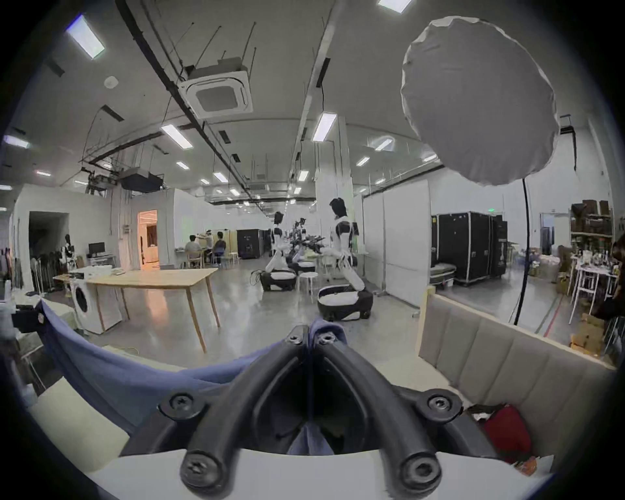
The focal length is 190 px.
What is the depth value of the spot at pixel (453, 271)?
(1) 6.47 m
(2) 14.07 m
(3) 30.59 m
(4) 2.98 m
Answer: (4) 2.98 m
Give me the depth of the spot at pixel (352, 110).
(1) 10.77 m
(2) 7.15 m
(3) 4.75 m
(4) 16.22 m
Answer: (3) 4.75 m
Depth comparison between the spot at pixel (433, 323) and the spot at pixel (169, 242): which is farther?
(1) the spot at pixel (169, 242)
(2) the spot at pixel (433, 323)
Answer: (1) the spot at pixel (169, 242)
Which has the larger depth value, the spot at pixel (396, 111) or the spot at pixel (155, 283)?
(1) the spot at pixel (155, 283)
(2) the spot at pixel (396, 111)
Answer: (2) the spot at pixel (396, 111)
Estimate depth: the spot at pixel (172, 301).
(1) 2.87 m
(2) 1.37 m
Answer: (1) 2.87 m
